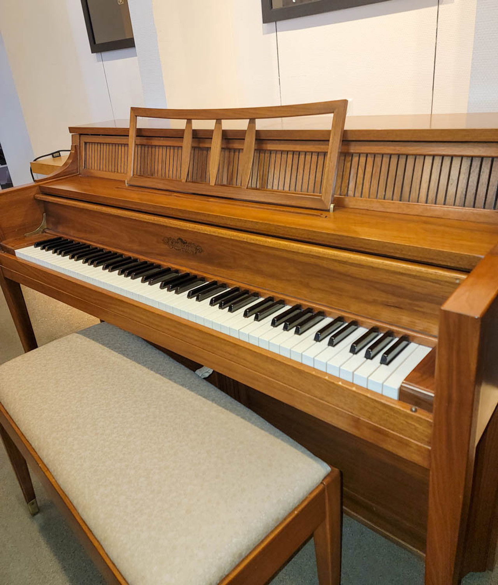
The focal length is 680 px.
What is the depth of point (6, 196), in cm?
244.1
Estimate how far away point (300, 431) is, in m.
2.06
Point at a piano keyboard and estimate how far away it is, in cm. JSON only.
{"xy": [241, 313], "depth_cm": 169.1}
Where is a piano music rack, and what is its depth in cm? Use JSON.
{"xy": [239, 155], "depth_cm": 192.4}
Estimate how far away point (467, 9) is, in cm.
212.1
